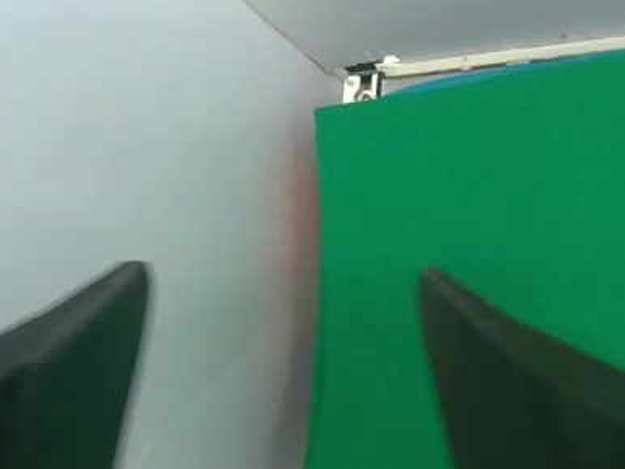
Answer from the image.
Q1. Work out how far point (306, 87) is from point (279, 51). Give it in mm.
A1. 30

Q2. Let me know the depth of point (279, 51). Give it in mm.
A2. 304

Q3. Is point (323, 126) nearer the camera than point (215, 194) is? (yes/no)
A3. no

